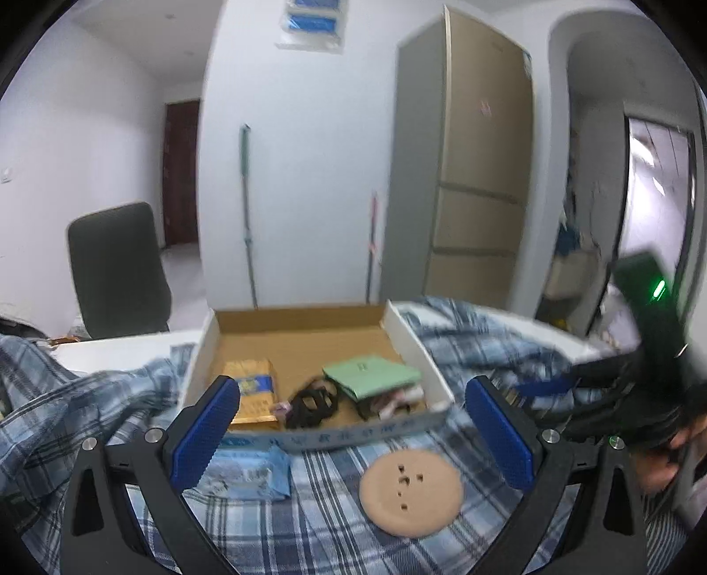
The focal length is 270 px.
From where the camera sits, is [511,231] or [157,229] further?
[157,229]

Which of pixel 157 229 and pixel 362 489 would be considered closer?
pixel 362 489

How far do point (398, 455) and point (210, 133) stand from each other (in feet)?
4.54

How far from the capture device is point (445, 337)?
0.36 metres

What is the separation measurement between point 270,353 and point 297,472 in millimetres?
165

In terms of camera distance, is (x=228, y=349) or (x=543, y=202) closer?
(x=228, y=349)

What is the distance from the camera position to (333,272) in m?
1.47

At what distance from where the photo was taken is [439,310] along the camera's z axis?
0.49 metres

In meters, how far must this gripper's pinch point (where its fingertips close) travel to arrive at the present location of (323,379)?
0.15

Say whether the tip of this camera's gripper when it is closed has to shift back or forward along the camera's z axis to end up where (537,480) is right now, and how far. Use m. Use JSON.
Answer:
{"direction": "back", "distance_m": 0.084}

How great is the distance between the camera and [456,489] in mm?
165

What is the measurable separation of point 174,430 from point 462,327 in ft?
1.22

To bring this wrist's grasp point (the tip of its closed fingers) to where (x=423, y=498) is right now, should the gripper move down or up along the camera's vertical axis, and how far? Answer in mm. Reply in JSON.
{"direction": "down", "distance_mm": 117}

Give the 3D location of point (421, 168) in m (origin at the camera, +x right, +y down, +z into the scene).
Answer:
(0.285, -0.543, 1.020)

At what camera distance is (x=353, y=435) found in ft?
0.69

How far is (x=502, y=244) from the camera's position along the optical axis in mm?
1110

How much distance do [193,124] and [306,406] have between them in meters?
4.20

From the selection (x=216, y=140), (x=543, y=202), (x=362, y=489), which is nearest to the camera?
(x=362, y=489)

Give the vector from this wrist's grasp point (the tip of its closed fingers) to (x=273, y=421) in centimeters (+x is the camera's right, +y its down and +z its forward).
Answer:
(-7.1, 7.4, 8.6)

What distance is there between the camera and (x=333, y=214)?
1.34 meters

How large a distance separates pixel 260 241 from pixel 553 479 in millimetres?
1378

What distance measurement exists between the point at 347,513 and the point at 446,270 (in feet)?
3.40

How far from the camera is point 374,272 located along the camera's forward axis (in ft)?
5.12

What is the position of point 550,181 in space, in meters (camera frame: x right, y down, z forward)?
(1.125, -0.668, 1.140)

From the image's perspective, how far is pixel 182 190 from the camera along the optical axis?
10.182ft

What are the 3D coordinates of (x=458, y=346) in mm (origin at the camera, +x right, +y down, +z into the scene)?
(141, 63, 340)

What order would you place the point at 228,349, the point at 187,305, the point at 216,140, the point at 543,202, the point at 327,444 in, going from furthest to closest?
the point at 187,305 → the point at 543,202 → the point at 216,140 → the point at 228,349 → the point at 327,444
